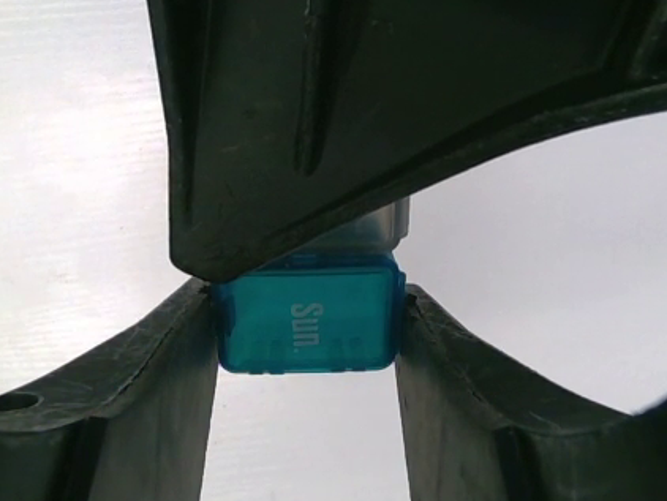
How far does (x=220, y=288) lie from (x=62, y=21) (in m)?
0.220

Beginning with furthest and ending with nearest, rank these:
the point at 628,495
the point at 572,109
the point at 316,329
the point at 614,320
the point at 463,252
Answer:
the point at 614,320 > the point at 463,252 > the point at 316,329 > the point at 572,109 > the point at 628,495

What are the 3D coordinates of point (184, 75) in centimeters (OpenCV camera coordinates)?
(-2.3, -2.7, 9.3)

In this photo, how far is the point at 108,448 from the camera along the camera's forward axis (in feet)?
0.234

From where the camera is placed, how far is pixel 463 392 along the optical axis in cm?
8.2

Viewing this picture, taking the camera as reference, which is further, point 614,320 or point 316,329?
point 614,320

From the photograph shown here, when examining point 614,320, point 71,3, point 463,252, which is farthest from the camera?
point 614,320

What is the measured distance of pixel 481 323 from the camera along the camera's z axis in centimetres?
34.8

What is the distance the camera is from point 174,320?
111 mm

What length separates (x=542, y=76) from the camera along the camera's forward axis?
7.6 cm

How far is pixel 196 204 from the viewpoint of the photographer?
0.111 meters

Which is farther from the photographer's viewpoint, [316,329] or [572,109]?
[316,329]

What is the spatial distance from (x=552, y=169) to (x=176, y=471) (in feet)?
0.928

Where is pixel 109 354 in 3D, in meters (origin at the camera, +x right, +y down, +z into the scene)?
(-0.034, 0.016, 0.095)

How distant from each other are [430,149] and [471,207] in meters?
0.250

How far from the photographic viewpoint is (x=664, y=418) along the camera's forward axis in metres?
0.037

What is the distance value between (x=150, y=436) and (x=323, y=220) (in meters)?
0.043

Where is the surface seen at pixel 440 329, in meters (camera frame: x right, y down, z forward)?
(0.018, 0.013, 0.108)

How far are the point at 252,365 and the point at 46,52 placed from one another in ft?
0.737

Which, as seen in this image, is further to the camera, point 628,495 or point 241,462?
point 241,462

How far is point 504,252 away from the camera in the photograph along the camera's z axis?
0.340m

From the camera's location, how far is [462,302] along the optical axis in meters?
0.343

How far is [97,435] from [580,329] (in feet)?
1.099
